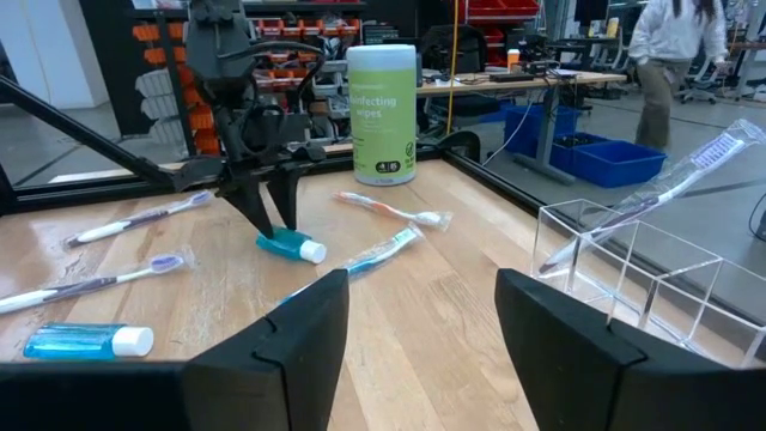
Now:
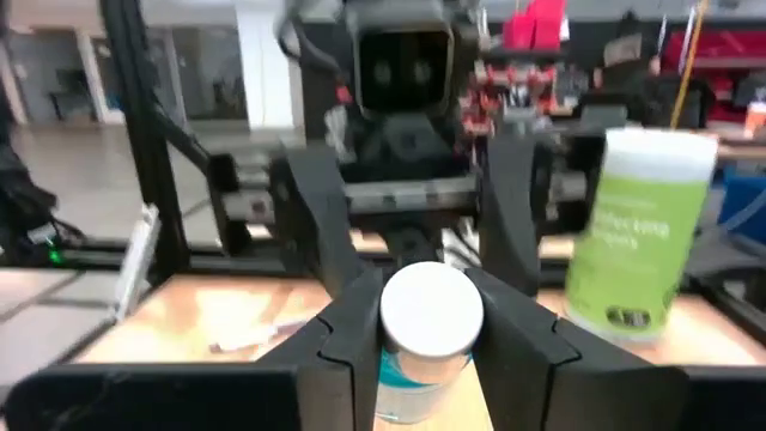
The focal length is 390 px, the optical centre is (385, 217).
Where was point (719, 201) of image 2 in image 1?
[503, 128]
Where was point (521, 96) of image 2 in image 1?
[333, 45]
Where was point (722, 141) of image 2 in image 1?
[491, 78]
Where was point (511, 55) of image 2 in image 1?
[318, 10]
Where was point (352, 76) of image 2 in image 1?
moved
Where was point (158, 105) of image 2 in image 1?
out of view
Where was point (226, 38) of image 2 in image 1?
out of view
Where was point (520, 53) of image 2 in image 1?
[324, 6]
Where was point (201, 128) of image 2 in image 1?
out of view
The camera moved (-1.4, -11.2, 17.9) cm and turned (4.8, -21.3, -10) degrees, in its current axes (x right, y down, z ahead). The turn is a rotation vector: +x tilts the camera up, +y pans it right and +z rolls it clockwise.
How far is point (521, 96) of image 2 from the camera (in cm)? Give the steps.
In image 1: (333, 45)
Lens distortion: small
Without the rotation = (333, 45) rotated by (-4.8, 21.3, 10) degrees = (507, 84)
Parallax in x = 507 − 521 = -14 px
Pixels from centre = 507 − 385 = 122 px
Depth = (focal length × move right − pixels from centre × move ahead) ÷ parallax = (390 × (-1.4) − 122 × 17.9) ÷ (-14) = (-546 − 2183.8) ÷ (-14) = -2729.8 ÷ (-14) = 195.0 cm
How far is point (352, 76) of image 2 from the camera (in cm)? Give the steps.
In image 1: it moved, so can't triangulate
Depth ≈ 18.0 cm
